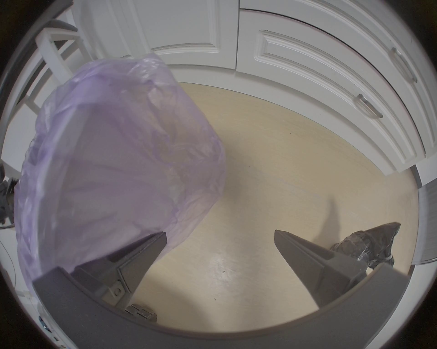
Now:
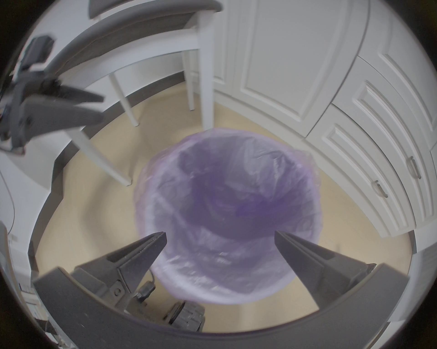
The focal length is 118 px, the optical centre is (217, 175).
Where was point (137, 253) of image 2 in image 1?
on the gripper
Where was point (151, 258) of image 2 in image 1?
on the gripper
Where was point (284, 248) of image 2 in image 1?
on the gripper
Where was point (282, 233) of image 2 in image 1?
on the gripper
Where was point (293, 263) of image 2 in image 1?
on the gripper
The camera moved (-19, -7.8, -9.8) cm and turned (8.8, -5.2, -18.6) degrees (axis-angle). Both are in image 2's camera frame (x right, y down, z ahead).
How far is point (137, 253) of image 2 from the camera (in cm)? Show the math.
Match in image 1: it moves with the camera, so can't triangulate
Depth ≈ 5.3 cm
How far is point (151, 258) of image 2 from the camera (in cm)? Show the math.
Match in image 1: it moves with the camera, so can't triangulate
Depth ≈ 6.6 cm
